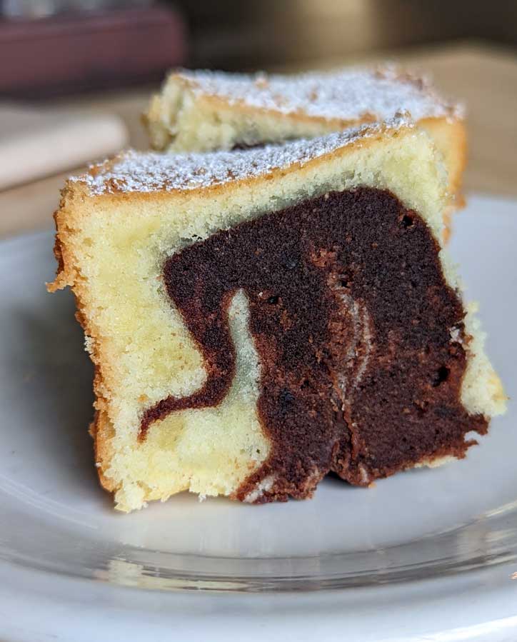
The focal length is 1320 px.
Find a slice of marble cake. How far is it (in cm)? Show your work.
Position in the image: (270, 315)
Endpoints: (49, 286), (478, 329)
Apparent span = √((478 - 49)² + (329 - 286)²) = 431 px
Real span ≈ 7.5 cm
Distance from the camera = focal length × real span / apparent span = 1320 × 7.5 / 431 = 23.0 cm
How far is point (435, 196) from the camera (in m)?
0.229
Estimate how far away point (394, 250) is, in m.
0.228
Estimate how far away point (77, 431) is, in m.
0.252
